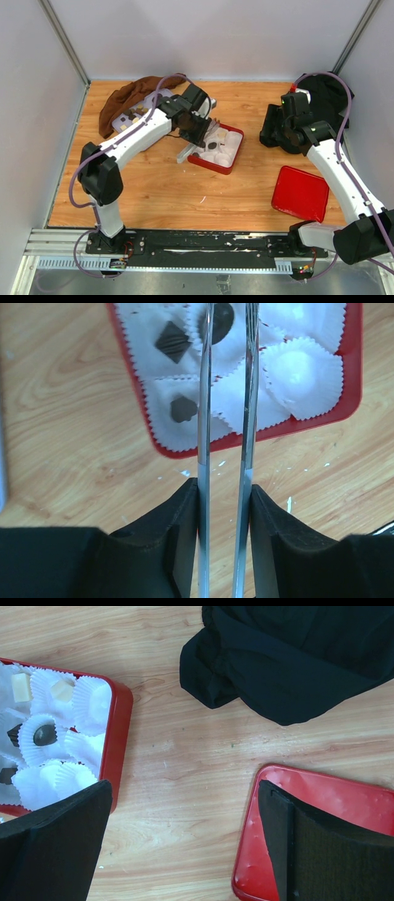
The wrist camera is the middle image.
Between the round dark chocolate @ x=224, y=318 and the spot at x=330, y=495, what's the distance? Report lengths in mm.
Approx. 240 mm.
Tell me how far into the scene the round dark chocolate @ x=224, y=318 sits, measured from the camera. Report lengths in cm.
Approx. 22.2 cm.
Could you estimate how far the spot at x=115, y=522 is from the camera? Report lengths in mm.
Approx. 321 mm.
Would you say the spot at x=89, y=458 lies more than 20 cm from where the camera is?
Yep.
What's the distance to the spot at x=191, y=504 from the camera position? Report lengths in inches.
Approx. 4.2 in.
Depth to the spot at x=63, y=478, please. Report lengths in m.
Approx. 0.297 m.
